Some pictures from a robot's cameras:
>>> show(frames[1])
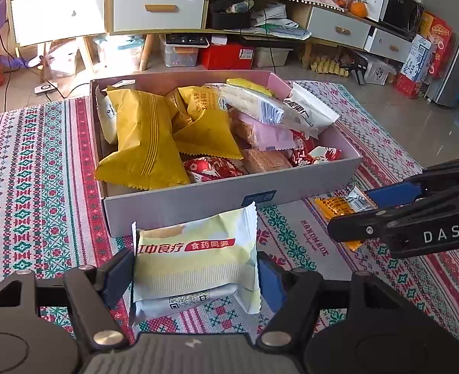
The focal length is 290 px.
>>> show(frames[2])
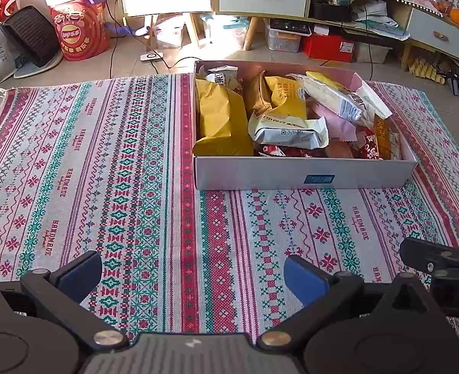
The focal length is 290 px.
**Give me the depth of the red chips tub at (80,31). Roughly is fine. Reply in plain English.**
Looks like 101 centimeters.

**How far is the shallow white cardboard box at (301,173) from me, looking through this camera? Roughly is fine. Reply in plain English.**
27 centimeters.

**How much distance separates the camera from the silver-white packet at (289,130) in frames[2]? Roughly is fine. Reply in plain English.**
About 27 centimeters.

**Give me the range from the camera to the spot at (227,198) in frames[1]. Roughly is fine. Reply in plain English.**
23 centimeters, roughly.

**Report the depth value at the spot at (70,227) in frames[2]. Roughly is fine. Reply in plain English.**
Looks like 25 centimeters.

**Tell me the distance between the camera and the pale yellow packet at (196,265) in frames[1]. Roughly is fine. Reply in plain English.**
Around 14 centimeters.

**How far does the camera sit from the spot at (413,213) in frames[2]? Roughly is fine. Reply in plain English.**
About 28 centimeters.

